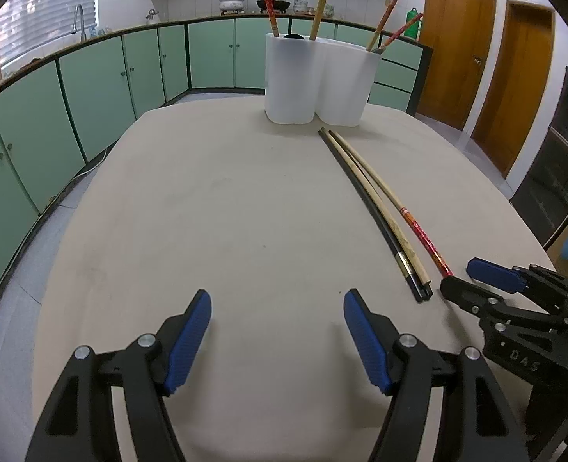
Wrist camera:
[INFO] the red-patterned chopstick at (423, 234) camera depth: 18.0cm
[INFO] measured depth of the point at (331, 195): 20.8cm
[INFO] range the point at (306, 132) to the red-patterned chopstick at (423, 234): 18.6cm
